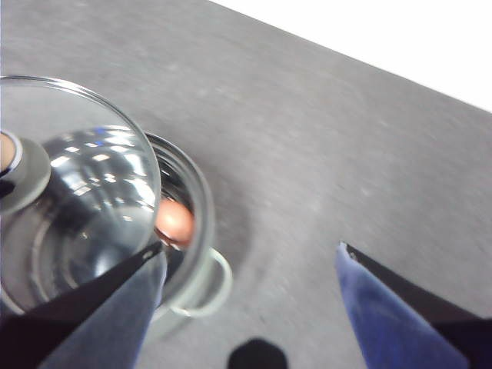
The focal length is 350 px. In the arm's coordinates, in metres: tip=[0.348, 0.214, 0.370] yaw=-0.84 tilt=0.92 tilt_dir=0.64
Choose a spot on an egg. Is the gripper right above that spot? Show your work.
Egg: pixel (174, 218)
Going straight down, the gripper lands at: (216, 347)
Error right in the picture ≈ -0.061 m
Error up in the picture ≈ 0.130 m
Picture right, in the arm's axes = (cos(yaw), sin(yaw)) = (cos(-0.84), sin(-0.84)) = (0.667, -0.745)
Picture up, in the arm's axes = (-sin(yaw), cos(yaw)) = (0.745, 0.667)
Move = error right * picture right + error up * picture up = -0.061 * (0.667, -0.745) + 0.130 * (0.745, 0.667) = (0.056, 0.132) m
Target = tip + move = (0.348, 0.214) + (0.056, 0.132) = (0.404, 0.346) m
Length of the move = sqrt(0.056^2 + 0.132^2) = 0.143 m
Lined up (within 0.02 m)? 0.143 >= 0.02, so no
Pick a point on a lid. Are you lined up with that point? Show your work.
Lid: pixel (81, 178)
Going straight down, the gripper lands at: (216, 347)
Error right in the picture ≈ -0.180 m
Error up in the picture ≈ 0.179 m
Picture right, in the arm's axes = (cos(yaw), sin(yaw)) = (cos(-0.84), sin(-0.84)) = (0.667, -0.745)
Picture up, in the arm's axes = (-sin(yaw), cos(yaw)) = (0.745, 0.667)
Move = error right * picture right + error up * picture up = -0.180 * (0.667, -0.745) + 0.179 * (0.745, 0.667) = (0.013, 0.253) m
Target = tip + move = (0.348, 0.214) + (0.013, 0.253) = (0.361, 0.467) m
Length of the move = sqrt(0.013^2 + 0.253^2) = 0.253 m
Lined up (within 0.02 m)? 0.253 >= 0.02, so no
